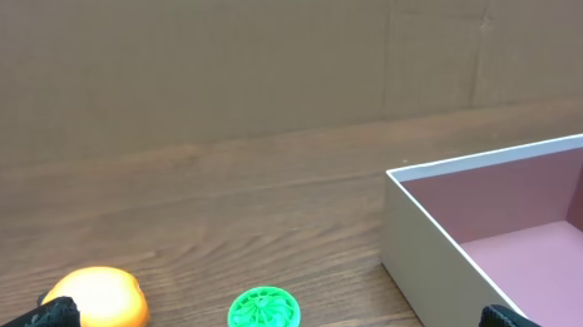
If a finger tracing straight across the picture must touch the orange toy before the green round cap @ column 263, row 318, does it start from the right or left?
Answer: left
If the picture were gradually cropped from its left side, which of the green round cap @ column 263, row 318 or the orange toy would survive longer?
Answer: the green round cap
